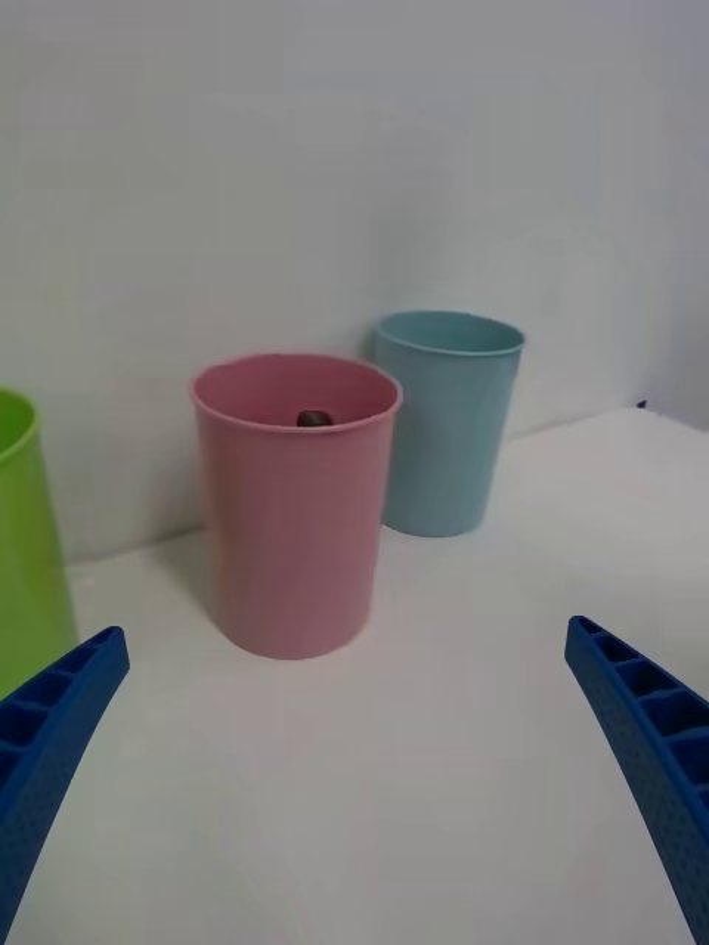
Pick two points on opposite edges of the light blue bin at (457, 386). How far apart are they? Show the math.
Actual size ≈ 26.4 cm
Edges: (449, 312), (449, 535)
Size in the image = 535 − 312 = 223 px
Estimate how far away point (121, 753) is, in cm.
41.2
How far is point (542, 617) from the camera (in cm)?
56.1
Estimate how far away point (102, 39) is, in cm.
42.2
